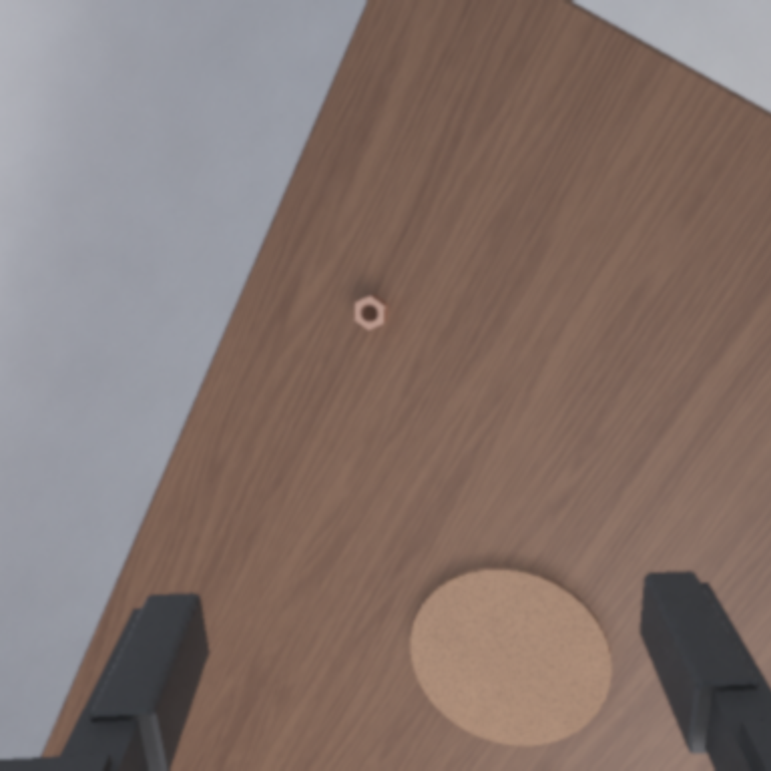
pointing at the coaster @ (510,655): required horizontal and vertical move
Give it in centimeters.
right: 4.3, down: 17.5
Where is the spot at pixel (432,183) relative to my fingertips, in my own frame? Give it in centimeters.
right: 0.9, up: 3.9, forward: 22.6
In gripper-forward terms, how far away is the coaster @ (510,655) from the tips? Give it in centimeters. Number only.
19.4
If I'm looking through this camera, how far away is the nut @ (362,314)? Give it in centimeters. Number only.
34.4
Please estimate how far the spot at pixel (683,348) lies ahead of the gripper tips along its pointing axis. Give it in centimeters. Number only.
19.2
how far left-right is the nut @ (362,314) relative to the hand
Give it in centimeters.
left: 2.2
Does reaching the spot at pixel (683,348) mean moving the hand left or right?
right
